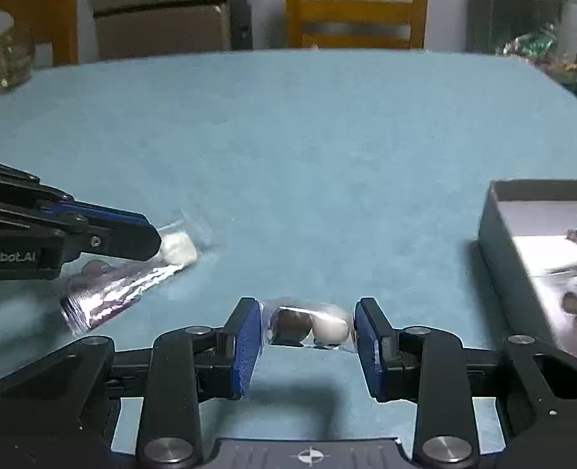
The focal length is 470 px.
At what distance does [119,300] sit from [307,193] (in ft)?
0.488

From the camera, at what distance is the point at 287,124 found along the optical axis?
43.1 centimetres

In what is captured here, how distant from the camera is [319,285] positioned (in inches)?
9.66

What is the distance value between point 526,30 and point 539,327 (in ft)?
4.818

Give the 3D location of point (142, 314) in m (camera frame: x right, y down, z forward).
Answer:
(-0.075, 0.042, 0.232)

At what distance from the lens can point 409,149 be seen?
1.233ft

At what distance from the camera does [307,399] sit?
0.615 feet

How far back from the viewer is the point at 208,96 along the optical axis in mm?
514

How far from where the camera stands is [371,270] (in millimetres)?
252

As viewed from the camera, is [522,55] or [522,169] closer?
[522,169]

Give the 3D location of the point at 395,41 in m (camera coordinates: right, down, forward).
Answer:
(0.315, -0.568, 1.288)

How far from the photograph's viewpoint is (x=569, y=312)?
0.181 meters

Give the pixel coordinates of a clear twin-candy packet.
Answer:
[307,325]

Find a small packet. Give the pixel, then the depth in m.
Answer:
[186,247], 0.264 m

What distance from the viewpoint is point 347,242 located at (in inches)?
10.84

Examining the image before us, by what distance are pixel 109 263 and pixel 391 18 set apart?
1263 mm

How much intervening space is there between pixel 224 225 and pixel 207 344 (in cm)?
19.6

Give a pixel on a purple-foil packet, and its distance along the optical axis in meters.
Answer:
(115, 292), 0.232 meters

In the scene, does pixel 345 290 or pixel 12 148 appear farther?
pixel 12 148
